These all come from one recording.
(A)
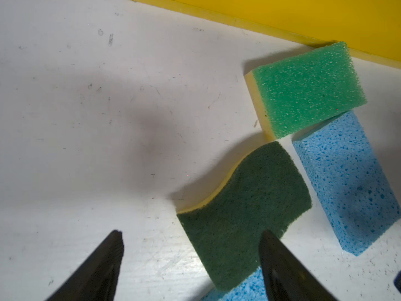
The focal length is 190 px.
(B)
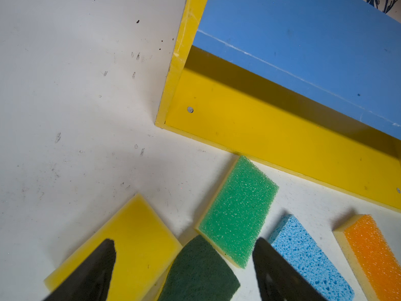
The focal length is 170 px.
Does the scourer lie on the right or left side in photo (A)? right
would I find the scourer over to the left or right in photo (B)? right
